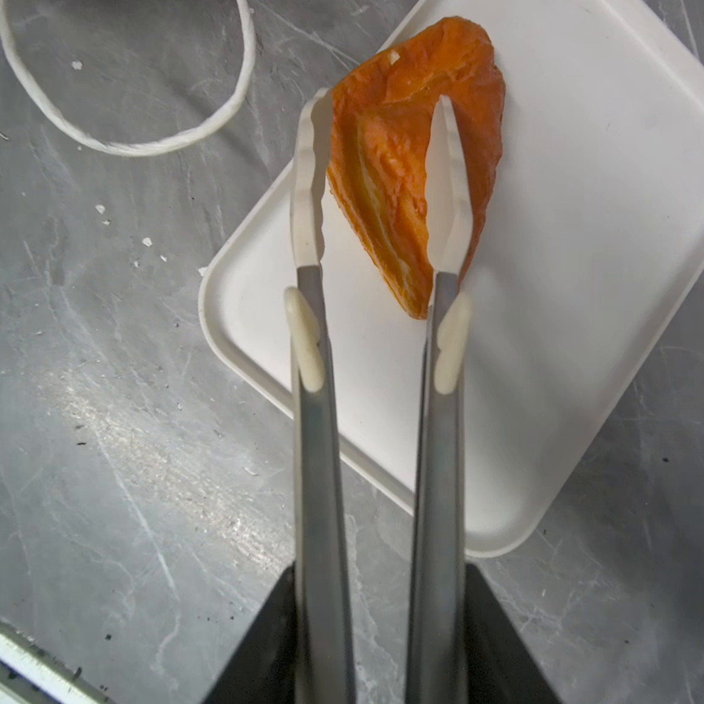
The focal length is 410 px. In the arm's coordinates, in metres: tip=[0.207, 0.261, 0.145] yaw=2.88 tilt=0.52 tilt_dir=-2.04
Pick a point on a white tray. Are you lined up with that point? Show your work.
White tray: pixel (628, 170)
Going straight down, the gripper lands at: (344, 463)
Offset right in the picture ≈ 0.174 m
Offset up in the picture ≈ 0.162 m
Picture right, in the arm's axes = (cos(yaw), sin(yaw)) = (cos(2.88), sin(2.88)) = (-0.966, 0.259)
Picture up, in the arm's axes = (-sin(yaw), cos(yaw)) = (-0.259, -0.966)
Move = offset right × picture right + offset up × picture up = 0.174 × (-0.966, 0.259) + 0.162 × (-0.259, -0.966) = (-0.210, -0.111) m
Target = tip + move = (0.207, 0.261) + (-0.210, -0.111) = (-0.003, 0.150) m
Length of the move = √((-0.210)² + (-0.111)²) = 0.238 m
Lined up (within 0.02 m)? 0.238 ≥ 0.02, so no
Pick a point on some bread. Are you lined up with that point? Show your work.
Bread: pixel (385, 97)
Going straight down, the gripper lands at: (344, 463)
Offset right in the picture ≈ 0.018 m
Offset up in the picture ≈ 0.173 m
Picture right, in the arm's axes = (cos(yaw), sin(yaw)) = (cos(2.88), sin(2.88)) = (-0.966, 0.259)
Picture up, in the arm's axes = (-sin(yaw), cos(yaw)) = (-0.259, -0.966)
Move = offset right × picture right + offset up × picture up = 0.018 × (-0.966, 0.259) + 0.173 × (-0.259, -0.966) = (-0.062, -0.162) m
Target = tip + move = (0.207, 0.261) + (-0.062, -0.162) = (0.145, 0.099) m
Length of the move = √((-0.062)² + (-0.162)²) = 0.173 m
Lined up (within 0.02 m)? 0.173 ≥ 0.02, so no
